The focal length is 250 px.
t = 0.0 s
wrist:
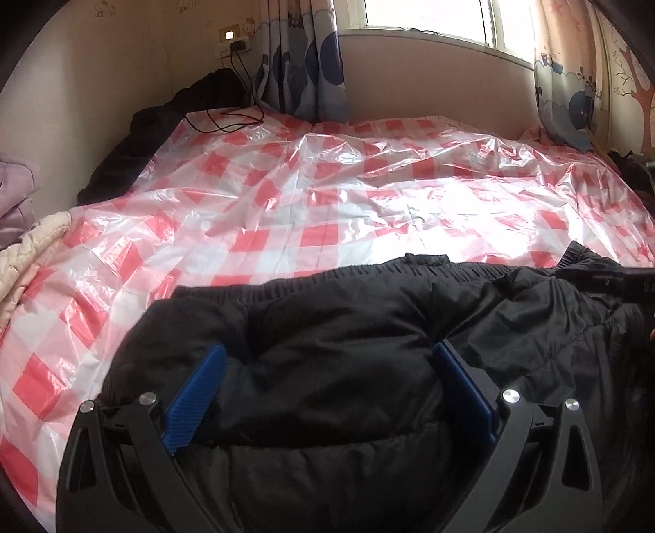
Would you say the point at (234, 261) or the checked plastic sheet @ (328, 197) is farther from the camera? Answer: checked plastic sheet @ (328, 197)
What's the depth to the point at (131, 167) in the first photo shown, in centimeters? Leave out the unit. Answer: 40.1
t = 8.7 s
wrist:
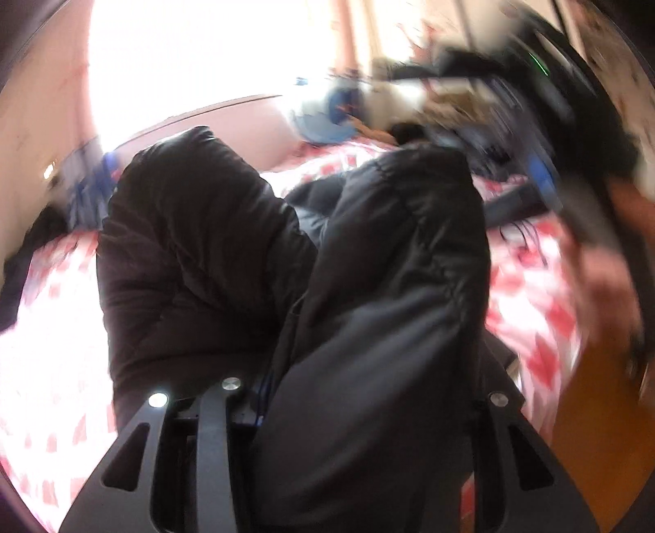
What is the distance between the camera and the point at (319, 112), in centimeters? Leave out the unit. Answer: 110.8
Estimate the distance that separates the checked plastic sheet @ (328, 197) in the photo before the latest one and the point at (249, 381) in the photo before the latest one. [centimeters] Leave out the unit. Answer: 37.5
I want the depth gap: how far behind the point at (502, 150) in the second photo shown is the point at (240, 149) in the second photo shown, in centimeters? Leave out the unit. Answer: 50.2
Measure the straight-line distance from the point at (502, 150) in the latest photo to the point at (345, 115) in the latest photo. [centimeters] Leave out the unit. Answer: 88.2
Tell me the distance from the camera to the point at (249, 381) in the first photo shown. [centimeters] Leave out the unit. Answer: 12.4
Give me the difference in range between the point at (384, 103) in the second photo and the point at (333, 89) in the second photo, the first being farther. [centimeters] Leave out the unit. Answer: 24.0
